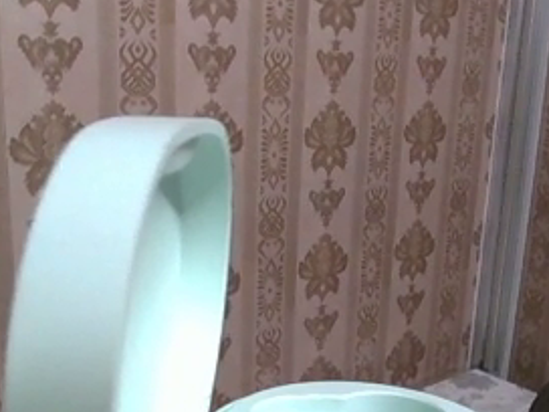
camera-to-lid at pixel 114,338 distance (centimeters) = 5.6
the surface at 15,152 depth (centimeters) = 61.1
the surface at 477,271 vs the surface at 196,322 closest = surface at 196,322
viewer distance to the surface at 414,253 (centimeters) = 91.0
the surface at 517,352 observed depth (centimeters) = 99.5
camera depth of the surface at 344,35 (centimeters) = 78.5
